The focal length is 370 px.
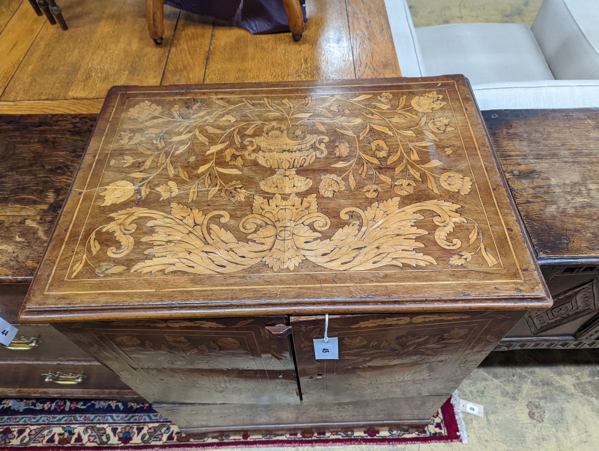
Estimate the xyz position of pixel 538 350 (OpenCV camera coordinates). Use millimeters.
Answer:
(893, 469, 1381)

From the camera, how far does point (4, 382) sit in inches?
47.7

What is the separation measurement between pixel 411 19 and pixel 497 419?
143cm

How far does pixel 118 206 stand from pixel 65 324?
233 millimetres

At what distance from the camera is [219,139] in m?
0.84

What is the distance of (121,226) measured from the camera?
2.30 ft

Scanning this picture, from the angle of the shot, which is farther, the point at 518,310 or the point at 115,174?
the point at 115,174

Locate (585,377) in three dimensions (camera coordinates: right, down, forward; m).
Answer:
(1.02, 0.54, 1.32)

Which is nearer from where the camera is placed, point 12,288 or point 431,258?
point 431,258

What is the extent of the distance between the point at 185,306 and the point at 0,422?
3.95 ft

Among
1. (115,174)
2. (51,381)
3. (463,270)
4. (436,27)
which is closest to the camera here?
(463,270)

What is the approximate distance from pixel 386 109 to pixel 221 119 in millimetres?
394

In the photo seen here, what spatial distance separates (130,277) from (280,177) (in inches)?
13.5

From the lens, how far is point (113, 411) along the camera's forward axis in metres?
1.29

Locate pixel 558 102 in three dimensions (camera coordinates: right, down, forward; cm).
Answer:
(71, -34, 101)

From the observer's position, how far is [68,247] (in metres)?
0.68

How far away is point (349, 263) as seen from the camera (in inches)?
25.5

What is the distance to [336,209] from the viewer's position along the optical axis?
2.34 feet

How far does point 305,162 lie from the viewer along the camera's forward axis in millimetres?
793

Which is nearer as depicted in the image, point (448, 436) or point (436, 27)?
point (448, 436)

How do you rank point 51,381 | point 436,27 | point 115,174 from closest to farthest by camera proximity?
point 115,174 < point 51,381 < point 436,27

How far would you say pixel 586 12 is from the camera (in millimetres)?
1380

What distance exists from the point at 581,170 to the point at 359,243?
60cm
